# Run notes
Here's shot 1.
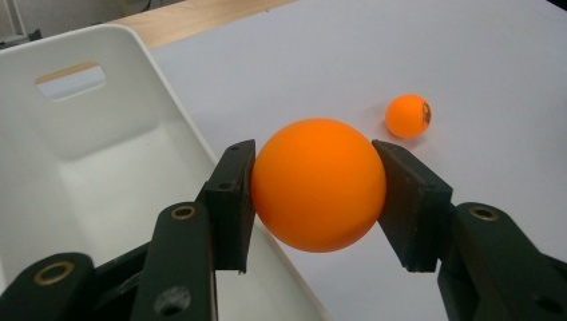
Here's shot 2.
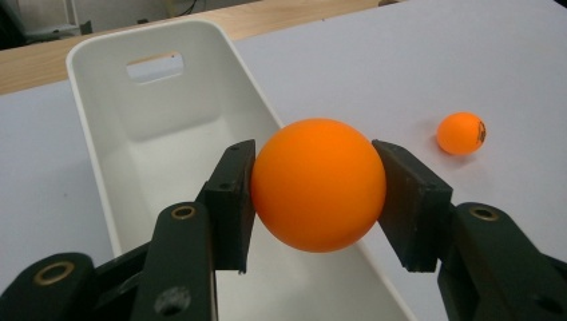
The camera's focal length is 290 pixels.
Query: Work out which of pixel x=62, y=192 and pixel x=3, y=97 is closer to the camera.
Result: pixel x=62, y=192
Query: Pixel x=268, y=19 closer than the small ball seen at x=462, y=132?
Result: No
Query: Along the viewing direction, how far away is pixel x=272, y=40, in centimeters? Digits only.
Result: 35.6
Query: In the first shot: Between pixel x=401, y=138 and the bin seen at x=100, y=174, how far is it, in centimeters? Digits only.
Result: 26.9
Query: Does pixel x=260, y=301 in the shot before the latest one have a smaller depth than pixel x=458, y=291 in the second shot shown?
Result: No
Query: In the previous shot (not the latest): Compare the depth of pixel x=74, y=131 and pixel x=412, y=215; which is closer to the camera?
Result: pixel x=412, y=215
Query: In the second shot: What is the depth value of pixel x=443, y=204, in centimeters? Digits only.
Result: 7.3
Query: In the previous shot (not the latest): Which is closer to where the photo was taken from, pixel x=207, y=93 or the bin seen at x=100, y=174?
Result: bin seen at x=100, y=174
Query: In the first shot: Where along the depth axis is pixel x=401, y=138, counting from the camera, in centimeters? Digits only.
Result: 28.1
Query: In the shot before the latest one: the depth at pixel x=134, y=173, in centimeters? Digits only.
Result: 23.6
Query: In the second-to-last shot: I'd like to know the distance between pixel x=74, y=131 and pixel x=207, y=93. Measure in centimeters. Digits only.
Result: 12.0
